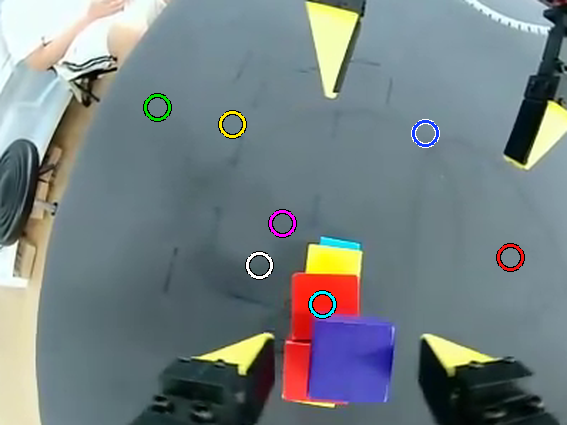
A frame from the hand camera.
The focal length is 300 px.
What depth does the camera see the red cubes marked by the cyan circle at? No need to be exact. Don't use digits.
one hundred thirty-two millimetres
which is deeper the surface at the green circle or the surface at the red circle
the surface at the green circle
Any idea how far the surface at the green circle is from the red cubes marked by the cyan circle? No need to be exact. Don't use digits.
two hundred eighty-eight millimetres
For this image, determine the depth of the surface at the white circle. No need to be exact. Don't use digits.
two hundred fifty-five millimetres
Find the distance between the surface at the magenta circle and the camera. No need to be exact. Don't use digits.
two hundred sixty-two millimetres
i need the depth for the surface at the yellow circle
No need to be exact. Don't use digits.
two hundred ninety millimetres
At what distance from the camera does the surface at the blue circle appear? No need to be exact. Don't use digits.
two hundred seventy-one millimetres
